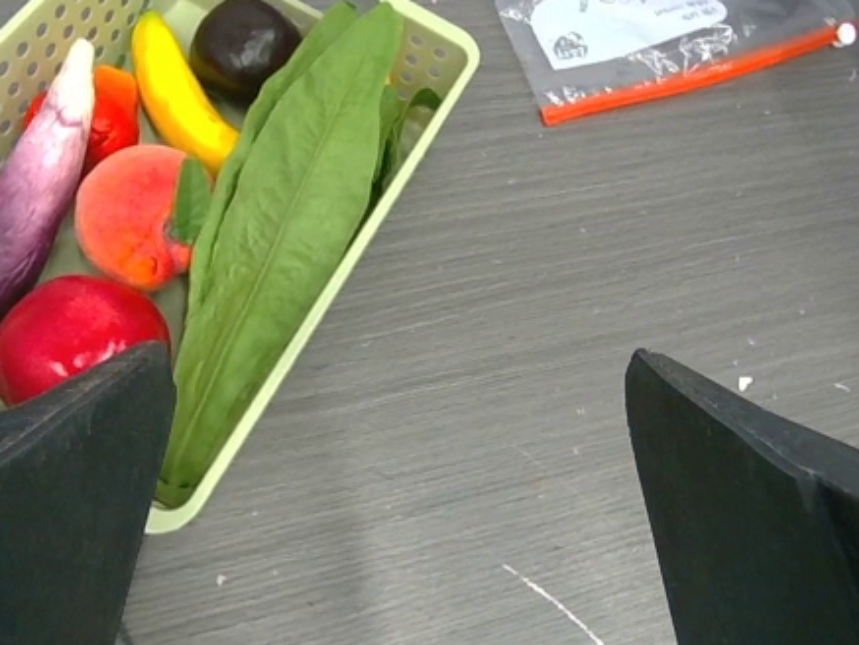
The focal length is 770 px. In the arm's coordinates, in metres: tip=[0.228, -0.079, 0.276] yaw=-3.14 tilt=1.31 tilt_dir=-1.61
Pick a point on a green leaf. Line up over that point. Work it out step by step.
Green leaf: at (305, 175)
Spot straight below the gripper: (321, 523)
Error right in the image ≈ -0.020 m
Error up in the image ≈ 0.152 m
Image right, in the arm's axes = (cos(yaw), sin(yaw)) = (cos(-3.14), sin(-3.14)) = (-1.000, -0.002)
Image up, in the arm's axes = (-sin(yaw), cos(yaw)) = (0.002, -1.000)
Move = error right × image right + error up × image up = -0.020 × (-1.000, -0.002) + 0.152 × (0.002, -1.000) = (0.020, -0.152) m
Target = tip + move = (0.228, -0.079) + (0.020, -0.152) = (0.248, -0.231) m
Distance to move = √(0.020² + (-0.152)²) = 0.153 m
Lined up before moving (within 0.02 m)? 0.153 ≥ 0.02, so no
